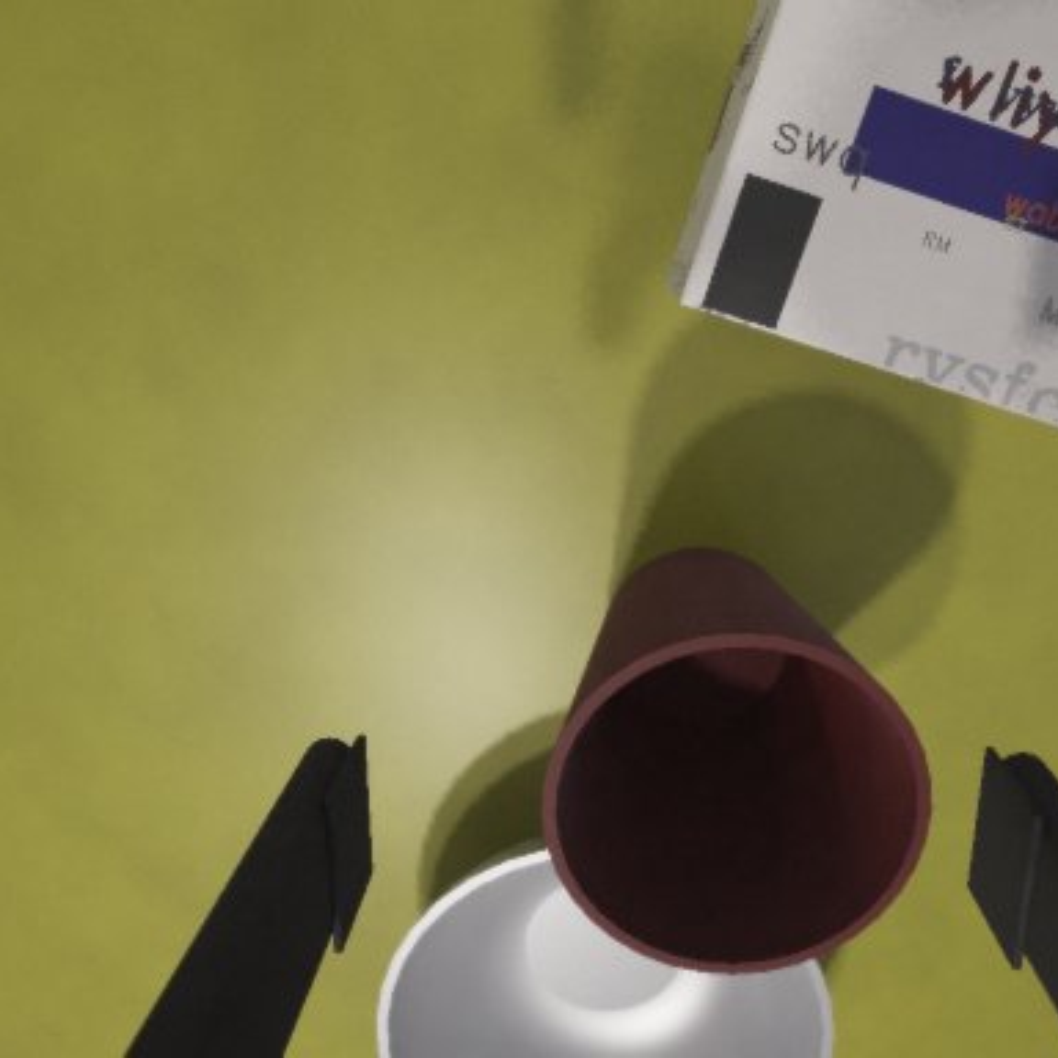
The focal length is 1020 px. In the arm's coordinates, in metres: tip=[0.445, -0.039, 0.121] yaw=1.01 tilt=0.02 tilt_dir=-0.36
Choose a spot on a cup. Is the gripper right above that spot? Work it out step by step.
Cup: at (731, 775)
Going straight down, the gripper lands at: (640, 515)
Error right in the picture ≈ 0.026 m
Error up in the picture ≈ -0.068 m
Picture right, in the arm's axes = (cos(yaw), sin(yaw)) = (cos(1.01), sin(1.01)) = (0.532, 0.847)
Picture up, in the arm's axes = (-sin(yaw), cos(yaw)) = (-0.847, 0.532)
Move = error right * picture right + error up * picture up = 0.026 * (0.532, 0.847) + (-0.068) * (-0.847, 0.532) = (0.071, -0.014) m
New position = tip + move = (0.445, -0.039) + (0.071, -0.014) = (0.516, -0.053) m
Length of the move = sqrt(0.071^2 + (-0.014)^2) = 0.072 m
Lined up (within 0.02 m)? 0.072 >= 0.02, so no
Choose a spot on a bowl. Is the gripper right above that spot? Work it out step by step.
Bowl: at (574, 984)
Going straight down, the gripper lands at: (640, 515)
Error right in the picture ≈ -0.019 m
Error up in the picture ≈ -0.167 m
Picture right, in the arm's axes = (cos(yaw), sin(yaw)) = (cos(1.01), sin(1.01)) = (0.532, 0.847)
Picture up, in the arm's axes = (-sin(yaw), cos(yaw)) = (-0.847, 0.532)
Move = error right * picture right + error up * picture up = -0.019 * (0.532, 0.847) + (-0.167) * (-0.847, 0.532) = (0.131, -0.105) m
New position = tip + move = (0.445, -0.039) + (0.131, -0.105) = (0.576, -0.144) m
Length of the move = sqrt(0.131^2 + (-0.105)^2) = 0.168 m
Lined up (within 0.02 m)? 0.168 >= 0.02, so no
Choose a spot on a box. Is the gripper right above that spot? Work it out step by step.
Box: at (1015, 202)
Going straight down, the gripper lands at: (640, 515)
Error right in the picture ≈ 0.075 m
Error up in the picture ≈ 0.088 m
Picture right, in the arm's axes = (cos(yaw), sin(yaw)) = (cos(1.01), sin(1.01)) = (0.532, 0.847)
Picture up, in the arm's axes = (-sin(yaw), cos(yaw)) = (-0.847, 0.532)
Move = error right * picture right + error up * picture up = 0.075 * (0.532, 0.847) + 0.088 * (-0.847, 0.532) = (-0.035, 0.110) m
New position = tip + move = (0.445, -0.039) + (-0.035, 0.110) = (0.410, 0.071) m
Length of the move = sqrt((-0.035)^2 + 0.110^2) = 0.115 m
Lined up (within 0.02 m)? 0.115 >= 0.02, so no
